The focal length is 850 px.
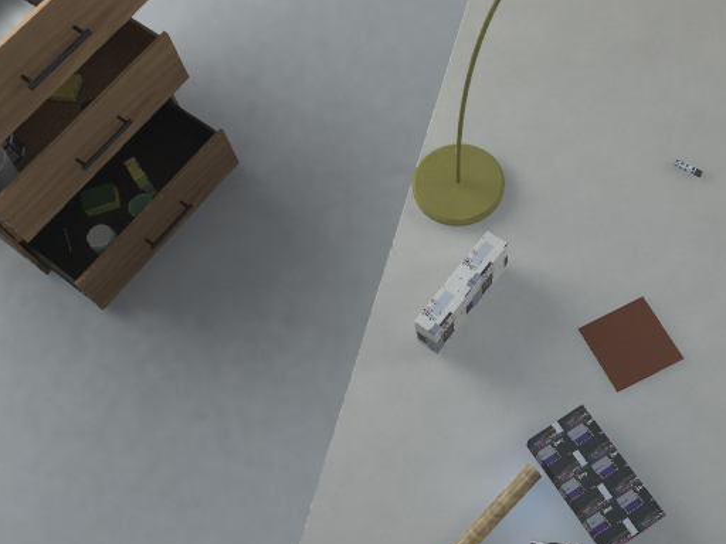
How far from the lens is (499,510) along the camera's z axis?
1.11 m

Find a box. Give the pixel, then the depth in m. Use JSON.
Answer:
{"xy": [594, 480], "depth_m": 1.102}

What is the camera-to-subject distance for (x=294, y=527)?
188.2cm

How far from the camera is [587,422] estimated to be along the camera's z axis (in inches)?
44.69

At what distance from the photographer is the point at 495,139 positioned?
4.548 feet

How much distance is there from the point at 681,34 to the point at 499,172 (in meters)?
0.41

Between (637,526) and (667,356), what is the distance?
0.26 metres

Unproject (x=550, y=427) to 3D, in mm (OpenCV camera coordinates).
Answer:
(256, 211, 1139)

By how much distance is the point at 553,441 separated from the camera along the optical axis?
1.13 m

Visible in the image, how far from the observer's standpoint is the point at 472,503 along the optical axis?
1147mm

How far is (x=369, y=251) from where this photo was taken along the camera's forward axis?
2.15 m

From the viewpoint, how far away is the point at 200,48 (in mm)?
2486

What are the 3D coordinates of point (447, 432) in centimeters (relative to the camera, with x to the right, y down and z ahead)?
(12.0, 22.8, 119.3)

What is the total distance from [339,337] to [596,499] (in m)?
1.04

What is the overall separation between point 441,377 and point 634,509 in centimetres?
32.1
